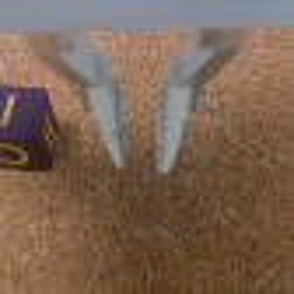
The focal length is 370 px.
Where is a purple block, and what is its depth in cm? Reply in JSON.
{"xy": [29, 127], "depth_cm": 19.3}
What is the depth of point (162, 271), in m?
0.194
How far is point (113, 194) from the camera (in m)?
0.215
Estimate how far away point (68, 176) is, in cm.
22.0
